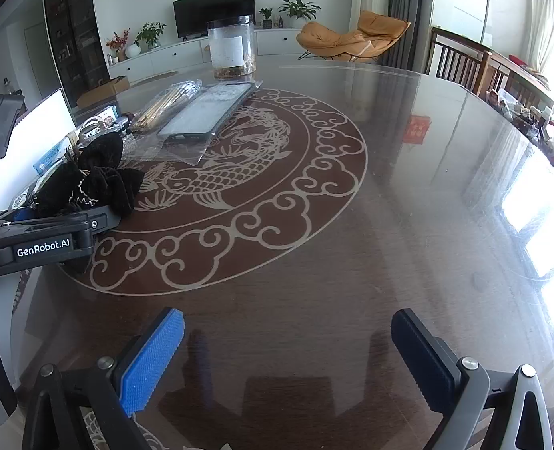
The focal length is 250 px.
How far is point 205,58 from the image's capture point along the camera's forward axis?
220.7 centimetres

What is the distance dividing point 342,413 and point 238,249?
111mm

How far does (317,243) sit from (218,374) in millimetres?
96

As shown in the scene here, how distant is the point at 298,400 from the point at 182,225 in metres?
0.133

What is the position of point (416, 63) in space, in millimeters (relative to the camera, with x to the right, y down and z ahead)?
(1360, -1648, 1771)

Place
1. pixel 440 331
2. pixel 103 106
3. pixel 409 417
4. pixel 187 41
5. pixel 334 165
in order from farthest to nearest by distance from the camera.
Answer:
pixel 187 41 → pixel 103 106 → pixel 334 165 → pixel 440 331 → pixel 409 417

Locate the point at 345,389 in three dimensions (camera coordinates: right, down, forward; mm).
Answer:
(33, 79, 96)

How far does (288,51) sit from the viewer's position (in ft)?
7.339

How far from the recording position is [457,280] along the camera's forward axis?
0.418ft

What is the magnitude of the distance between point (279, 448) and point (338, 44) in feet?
6.357

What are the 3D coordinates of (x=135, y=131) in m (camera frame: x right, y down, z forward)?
(-0.188, -0.126, 0.270)

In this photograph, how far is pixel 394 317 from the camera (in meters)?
0.100

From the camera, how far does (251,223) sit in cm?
16.4

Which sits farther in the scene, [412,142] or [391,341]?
[412,142]

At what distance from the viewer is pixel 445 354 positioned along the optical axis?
6.3 cm

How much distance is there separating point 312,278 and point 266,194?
0.245ft

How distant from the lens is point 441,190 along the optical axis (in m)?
0.183

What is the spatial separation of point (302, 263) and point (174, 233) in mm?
91

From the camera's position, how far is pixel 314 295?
0.427 feet

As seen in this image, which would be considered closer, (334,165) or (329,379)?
(329,379)

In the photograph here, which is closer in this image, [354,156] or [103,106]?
[354,156]

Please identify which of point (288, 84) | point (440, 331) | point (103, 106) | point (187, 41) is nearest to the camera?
point (440, 331)

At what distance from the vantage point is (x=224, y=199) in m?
0.181
